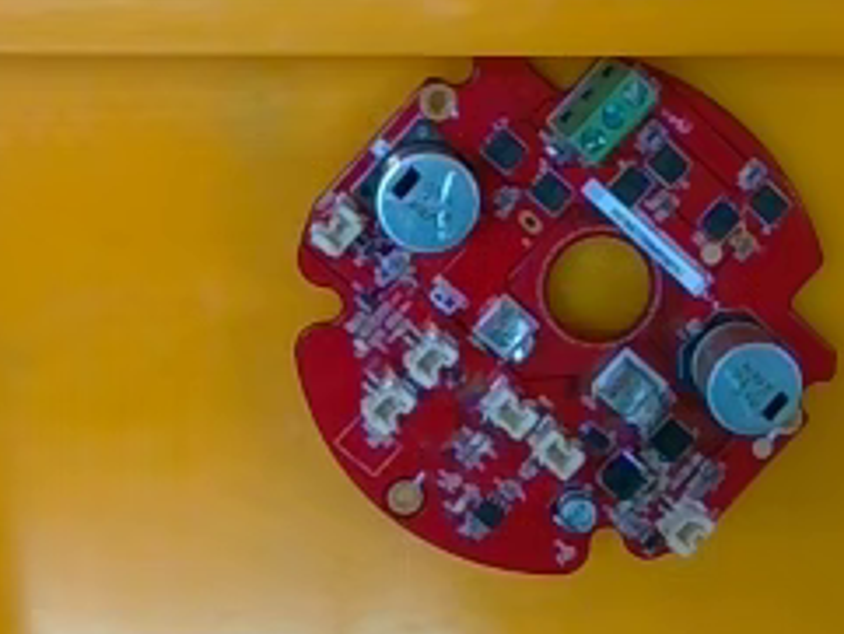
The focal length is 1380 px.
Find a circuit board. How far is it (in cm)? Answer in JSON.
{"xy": [450, 380], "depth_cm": 23.8}
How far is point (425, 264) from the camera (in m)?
0.234
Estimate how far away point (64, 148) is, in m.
0.237
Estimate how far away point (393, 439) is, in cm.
23.9
